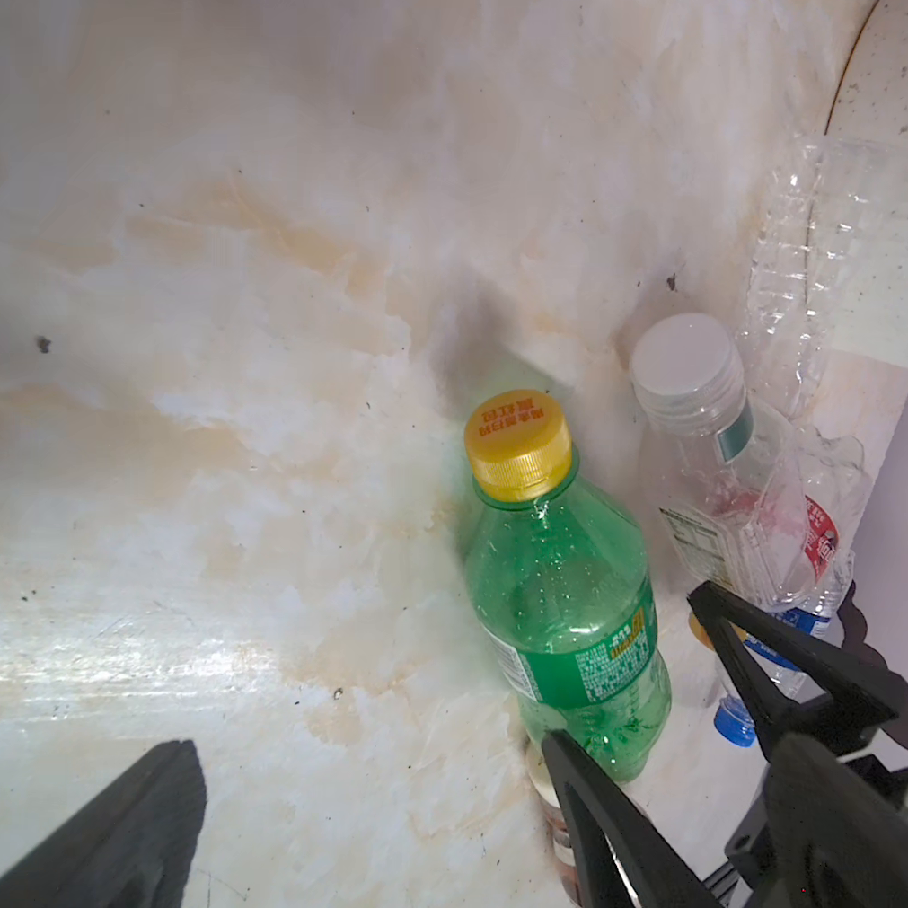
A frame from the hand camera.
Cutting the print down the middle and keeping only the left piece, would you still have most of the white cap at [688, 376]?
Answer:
no
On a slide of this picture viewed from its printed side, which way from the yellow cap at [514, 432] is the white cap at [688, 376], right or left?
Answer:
right
